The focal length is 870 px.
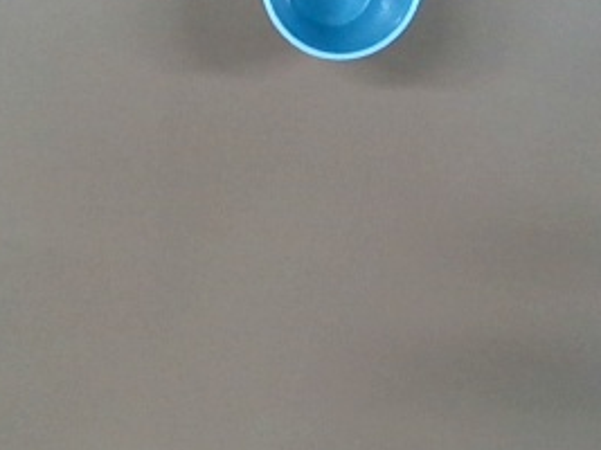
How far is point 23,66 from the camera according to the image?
533 mm

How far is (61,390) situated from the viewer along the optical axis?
1.923 feet

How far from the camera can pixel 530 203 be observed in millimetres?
557

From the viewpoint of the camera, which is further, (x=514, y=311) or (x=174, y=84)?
(x=514, y=311)

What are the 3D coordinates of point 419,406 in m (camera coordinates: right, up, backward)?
(0.079, -0.122, -0.590)

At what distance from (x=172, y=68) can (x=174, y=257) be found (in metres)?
0.12

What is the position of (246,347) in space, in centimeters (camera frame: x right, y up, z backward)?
(-3.7, -8.2, -57.9)

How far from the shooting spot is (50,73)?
535 millimetres

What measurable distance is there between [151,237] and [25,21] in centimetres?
15.6

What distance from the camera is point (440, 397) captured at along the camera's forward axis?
589 mm

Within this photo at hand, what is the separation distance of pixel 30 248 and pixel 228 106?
16.1 centimetres

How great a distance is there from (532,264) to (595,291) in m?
0.04

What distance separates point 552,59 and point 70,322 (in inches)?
13.77

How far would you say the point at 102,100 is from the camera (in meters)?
0.54

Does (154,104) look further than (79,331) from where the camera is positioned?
No

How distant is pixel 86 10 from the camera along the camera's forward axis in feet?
1.72

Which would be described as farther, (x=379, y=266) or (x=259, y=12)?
(x=379, y=266)

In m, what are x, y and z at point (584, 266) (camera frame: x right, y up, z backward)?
(0.180, -0.027, -0.567)

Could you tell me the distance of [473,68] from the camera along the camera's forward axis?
0.54m

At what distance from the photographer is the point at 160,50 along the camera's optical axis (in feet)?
1.75

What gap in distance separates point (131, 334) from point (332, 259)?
0.14 meters
